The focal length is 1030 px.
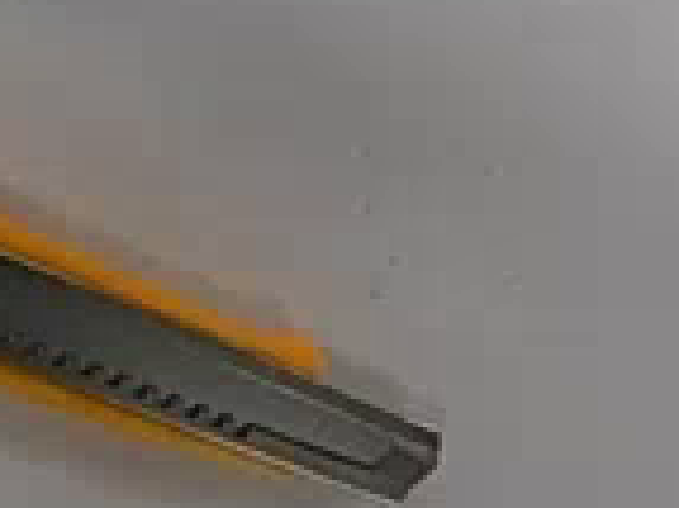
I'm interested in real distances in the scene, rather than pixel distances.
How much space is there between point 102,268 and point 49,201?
0.061 ft

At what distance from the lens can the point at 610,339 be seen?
25.1 centimetres

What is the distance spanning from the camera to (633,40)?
0.259m

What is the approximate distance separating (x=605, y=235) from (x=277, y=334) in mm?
90

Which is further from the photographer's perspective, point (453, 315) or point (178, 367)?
point (453, 315)

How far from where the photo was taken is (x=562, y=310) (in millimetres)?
248

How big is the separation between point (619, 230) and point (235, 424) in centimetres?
11.0

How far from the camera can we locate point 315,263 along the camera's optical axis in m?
0.229

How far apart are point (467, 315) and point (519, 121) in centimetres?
4.9

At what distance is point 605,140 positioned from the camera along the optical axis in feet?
0.834

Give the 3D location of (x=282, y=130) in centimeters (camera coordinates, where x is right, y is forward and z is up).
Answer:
(-1.2, 22.9, 2.7)

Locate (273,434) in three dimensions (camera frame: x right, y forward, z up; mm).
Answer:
(-13, 209, -36)

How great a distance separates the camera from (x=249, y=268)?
0.737 ft

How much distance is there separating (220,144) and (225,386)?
54mm

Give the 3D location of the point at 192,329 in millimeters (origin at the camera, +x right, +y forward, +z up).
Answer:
(-29, 205, -15)

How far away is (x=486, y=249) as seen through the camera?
24.2 cm

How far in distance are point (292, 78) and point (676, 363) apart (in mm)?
120

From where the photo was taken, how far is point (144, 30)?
0.221m

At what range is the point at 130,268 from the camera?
0.217 m
